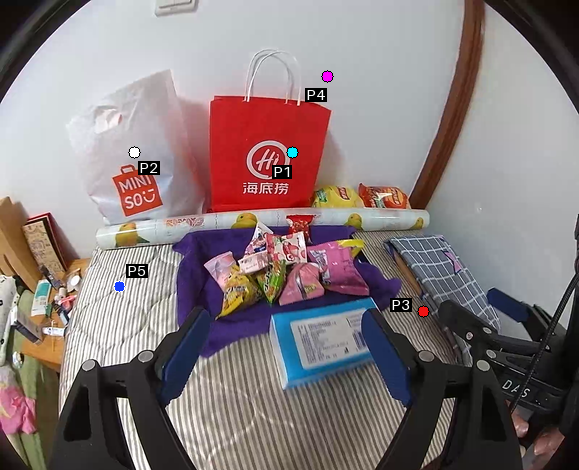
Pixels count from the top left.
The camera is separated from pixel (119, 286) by 32.2 centimeters.
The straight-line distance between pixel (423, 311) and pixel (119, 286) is 59.2 centimeters.
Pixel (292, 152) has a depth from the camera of 40.4 centimeters.
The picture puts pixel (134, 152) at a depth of 28.6 centimeters.
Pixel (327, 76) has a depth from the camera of 38.5 centimeters.
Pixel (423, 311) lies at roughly 37.8 centimeters from the camera.
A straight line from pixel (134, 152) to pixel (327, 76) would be 43.3 centimeters long.
